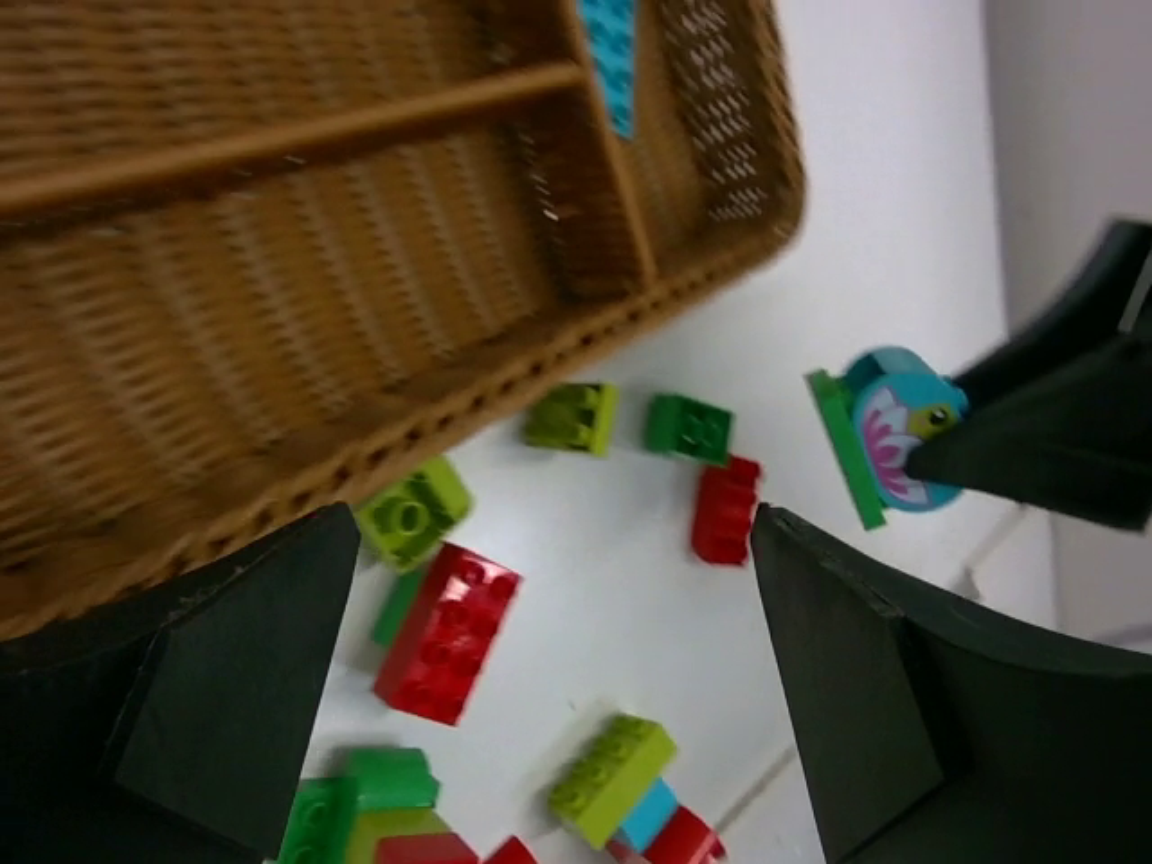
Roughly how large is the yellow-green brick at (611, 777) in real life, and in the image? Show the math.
Physical span: about 6.4 cm
Edges: (571, 827), (656, 722)
Span in the image = sqrt((656 - 571)^2 + (827 - 722)^2) = 135 px
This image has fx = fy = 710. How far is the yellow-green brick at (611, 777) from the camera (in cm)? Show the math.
Distance = focal length * physical span / span in the image = 710 * 6.4 / 135 = 33.7 cm
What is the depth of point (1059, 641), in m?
0.078
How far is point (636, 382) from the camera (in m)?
0.375
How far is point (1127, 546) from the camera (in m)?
0.727
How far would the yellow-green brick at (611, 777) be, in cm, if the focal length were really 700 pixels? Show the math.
Distance = focal length * physical span / span in the image = 700 * 6.4 / 135 = 33.2 cm
